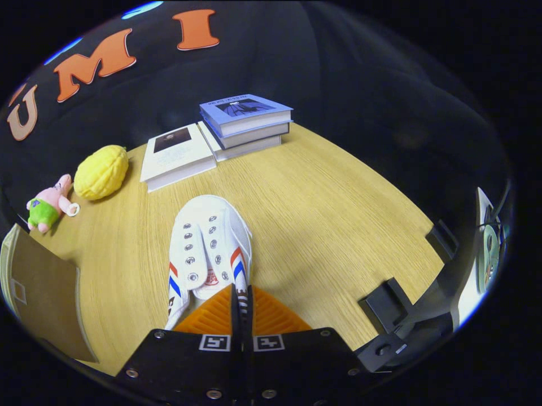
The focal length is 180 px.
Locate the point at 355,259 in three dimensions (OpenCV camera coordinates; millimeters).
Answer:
(108, 78, 203)

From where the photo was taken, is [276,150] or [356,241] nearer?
[356,241]

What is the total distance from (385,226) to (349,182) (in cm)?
10.9

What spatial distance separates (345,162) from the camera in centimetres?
35.1

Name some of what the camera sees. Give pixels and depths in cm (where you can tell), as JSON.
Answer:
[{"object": "white canvas shoe", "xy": [209, 247]}, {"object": "yellow lemon toy", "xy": [101, 172], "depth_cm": 27.7}, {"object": "wooden table", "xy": [329, 226], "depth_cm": 24.3}, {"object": "flat white book", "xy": [176, 154], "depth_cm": 35.8}]

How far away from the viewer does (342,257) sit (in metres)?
0.207

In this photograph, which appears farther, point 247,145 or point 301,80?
point 301,80

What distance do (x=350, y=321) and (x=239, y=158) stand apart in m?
0.382

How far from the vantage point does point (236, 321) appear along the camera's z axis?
84 millimetres

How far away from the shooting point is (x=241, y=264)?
0.140 m

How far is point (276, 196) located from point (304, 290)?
6.66 inches

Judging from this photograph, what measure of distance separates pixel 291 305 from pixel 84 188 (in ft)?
1.570

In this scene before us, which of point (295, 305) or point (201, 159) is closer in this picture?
point (295, 305)

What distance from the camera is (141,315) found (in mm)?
148

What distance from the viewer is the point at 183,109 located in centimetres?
56.7

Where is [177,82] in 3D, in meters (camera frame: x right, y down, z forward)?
(-0.315, -0.522, 0.473)

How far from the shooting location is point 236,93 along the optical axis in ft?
2.010

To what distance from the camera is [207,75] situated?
20.00 inches
